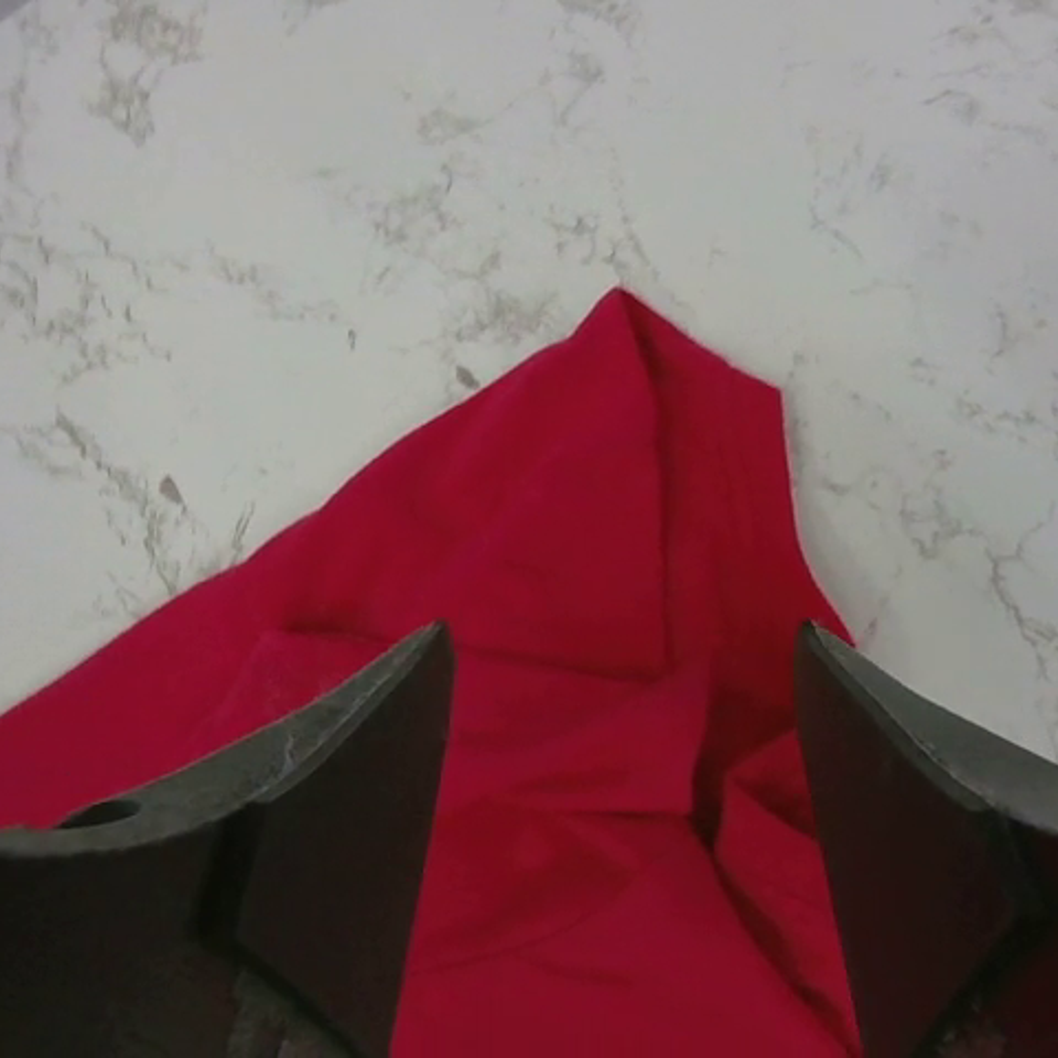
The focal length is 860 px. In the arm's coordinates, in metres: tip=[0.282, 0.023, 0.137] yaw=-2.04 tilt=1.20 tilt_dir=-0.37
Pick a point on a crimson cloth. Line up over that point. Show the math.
Crimson cloth: at (622, 902)
Spot straight below the gripper: (708, 716)
Offset right in the image: about -0.024 m
Offset up in the image: about -0.049 m
Image right, in the arm's axes = (cos(yaw), sin(yaw)) = (cos(-2.04), sin(-2.04)) = (-0.452, -0.892)
Image up, in the arm's axes = (-sin(yaw), cos(yaw)) = (0.892, -0.452)
Move = offset right * image right + offset up * image up = -0.024 * (-0.452, -0.892) + (-0.049) * (0.892, -0.452) = (-0.033, 0.044) m
New position = tip + move = (0.282, 0.023) + (-0.033, 0.044) = (0.249, 0.067) m
Length of the move = sqrt((-0.033)^2 + 0.044^2) = 0.055 m
Lined up before moving (within 0.02 m)? 0.055 >= 0.02, so no
